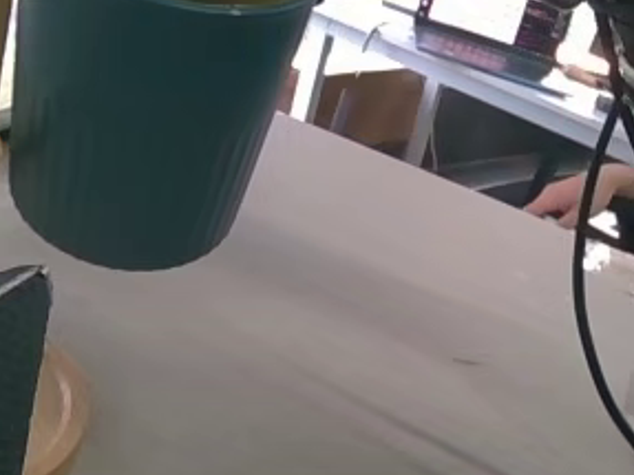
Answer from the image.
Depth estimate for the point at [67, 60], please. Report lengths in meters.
0.215 metres.

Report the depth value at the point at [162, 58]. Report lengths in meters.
0.209 metres.

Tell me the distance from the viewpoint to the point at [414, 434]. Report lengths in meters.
0.400 metres.

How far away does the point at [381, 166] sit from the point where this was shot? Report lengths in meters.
0.751 metres.

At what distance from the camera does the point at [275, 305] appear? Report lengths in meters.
0.472 metres.

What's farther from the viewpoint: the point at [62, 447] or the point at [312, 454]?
The point at [312, 454].

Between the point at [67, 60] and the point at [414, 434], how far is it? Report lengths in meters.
0.252 metres.

